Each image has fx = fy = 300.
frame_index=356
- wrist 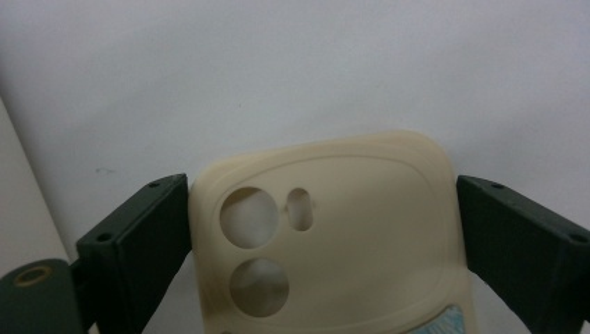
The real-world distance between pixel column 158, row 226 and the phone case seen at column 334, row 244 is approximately 44 mm.
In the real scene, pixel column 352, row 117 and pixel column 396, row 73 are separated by 21 mm, point to point.
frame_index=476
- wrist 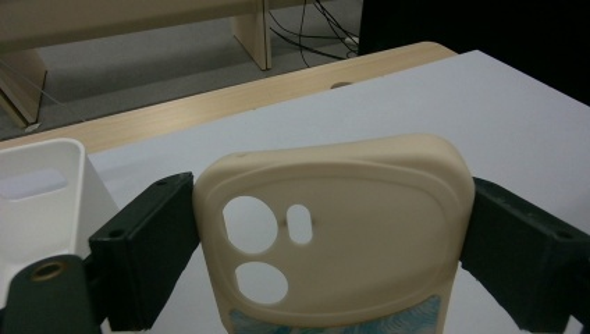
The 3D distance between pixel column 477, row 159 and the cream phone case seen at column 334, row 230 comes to 319 mm.
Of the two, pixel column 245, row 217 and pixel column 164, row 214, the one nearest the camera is pixel column 164, row 214.
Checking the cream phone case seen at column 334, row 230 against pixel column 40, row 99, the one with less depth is the cream phone case seen at column 334, row 230.
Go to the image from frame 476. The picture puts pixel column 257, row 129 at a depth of 368 mm.
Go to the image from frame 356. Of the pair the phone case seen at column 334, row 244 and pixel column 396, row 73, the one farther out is pixel column 396, row 73.
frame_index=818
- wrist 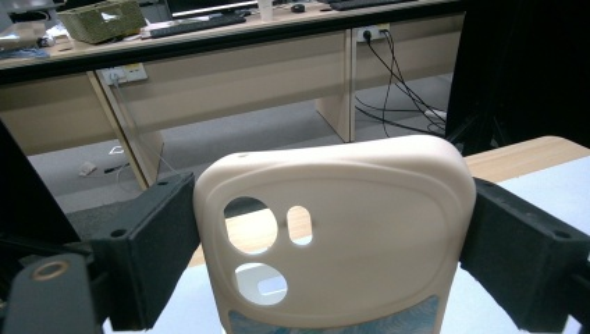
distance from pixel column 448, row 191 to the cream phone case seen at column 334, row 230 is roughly 31 mm
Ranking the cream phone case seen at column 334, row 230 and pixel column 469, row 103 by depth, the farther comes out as pixel column 469, row 103.
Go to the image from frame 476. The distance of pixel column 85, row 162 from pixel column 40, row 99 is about 1834 mm.
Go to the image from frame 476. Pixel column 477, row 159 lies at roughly 334 mm from the camera.
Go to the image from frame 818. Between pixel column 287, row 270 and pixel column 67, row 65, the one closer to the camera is pixel column 287, row 270.
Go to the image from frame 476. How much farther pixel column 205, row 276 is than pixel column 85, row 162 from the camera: 50 mm.
